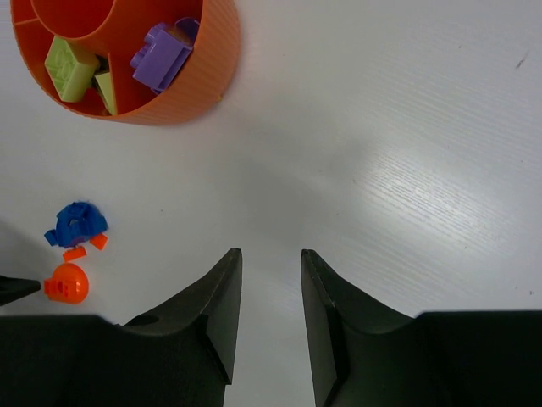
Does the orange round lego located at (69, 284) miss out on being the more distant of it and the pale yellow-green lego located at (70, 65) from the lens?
no
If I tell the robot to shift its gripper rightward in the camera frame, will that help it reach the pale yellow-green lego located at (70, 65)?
no
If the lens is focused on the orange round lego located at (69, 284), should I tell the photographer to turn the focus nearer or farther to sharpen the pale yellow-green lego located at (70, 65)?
nearer
